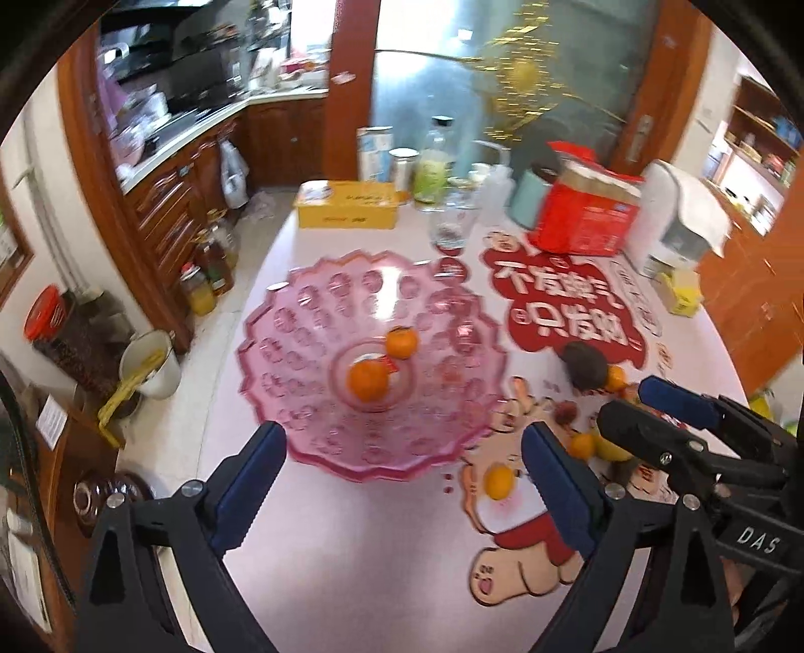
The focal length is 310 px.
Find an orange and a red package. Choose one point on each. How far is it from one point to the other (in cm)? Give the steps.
Orange: at (367, 379), depth ~ 31.6 cm
Red package: at (590, 207), depth ~ 47.9 cm
Offset in the image plane ~ 50.4 cm
Depth offset = 47.9 - 31.6 = 16.3 cm
Total distance = sqrt(offset in the image plane**2 + depth offset**2) = sqrt(50.4**2 + 16.3**2) = 53.0 cm
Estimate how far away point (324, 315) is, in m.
0.371
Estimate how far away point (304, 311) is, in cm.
35.7
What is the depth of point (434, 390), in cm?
34.0
